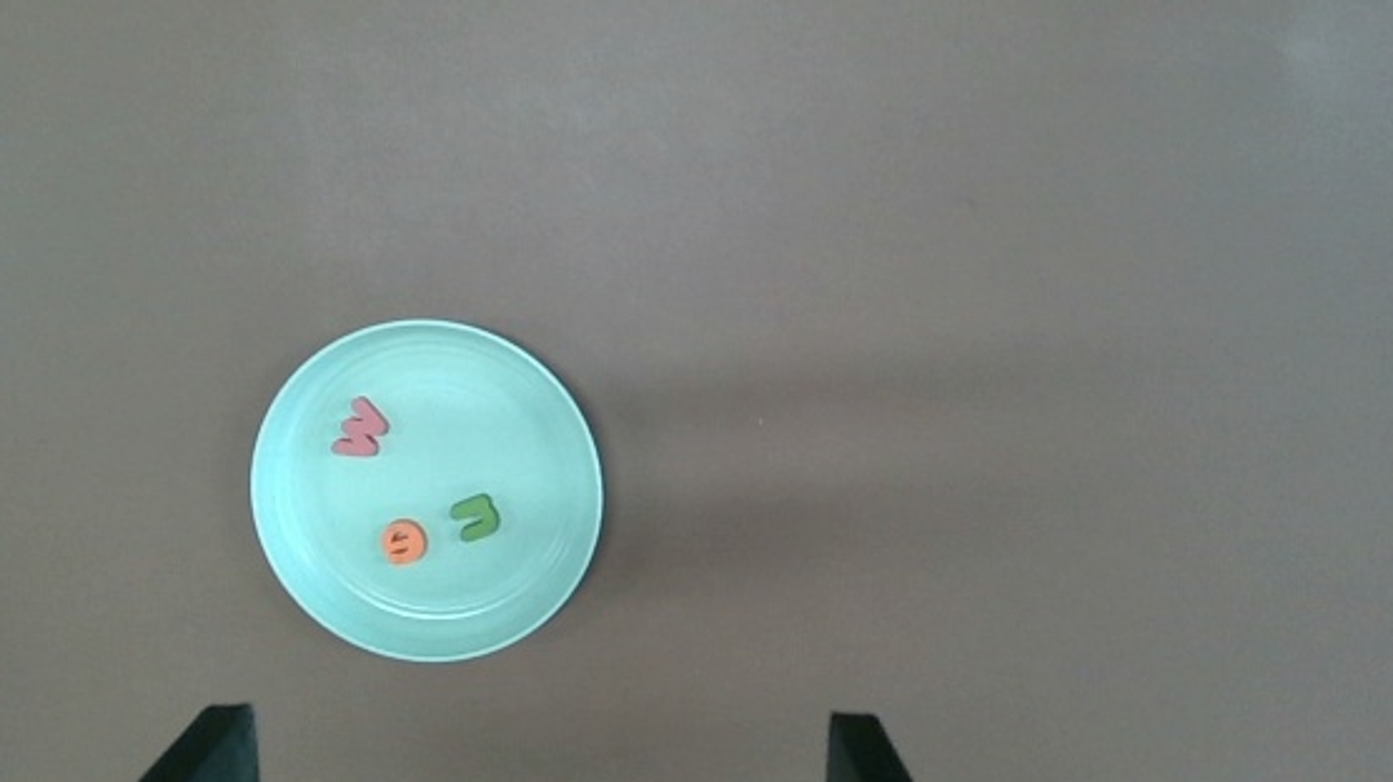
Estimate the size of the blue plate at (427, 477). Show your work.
Actual size: about 19.9 cm
Edge pixels: (251, 491), (602, 491)
Size in the image = 602 - 251 = 351 px
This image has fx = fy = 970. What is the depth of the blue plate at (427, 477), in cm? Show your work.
Depth = focal length * actual size / size in the image = 970 * 19.9 / 351 = 55.0 cm
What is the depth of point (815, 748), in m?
0.585
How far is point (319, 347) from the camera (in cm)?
55.7
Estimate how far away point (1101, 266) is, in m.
0.537
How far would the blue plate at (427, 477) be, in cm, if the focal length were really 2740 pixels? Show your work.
Depth = focal length * actual size / size in the image = 2740 * 19.9 / 351 = 155.3 cm
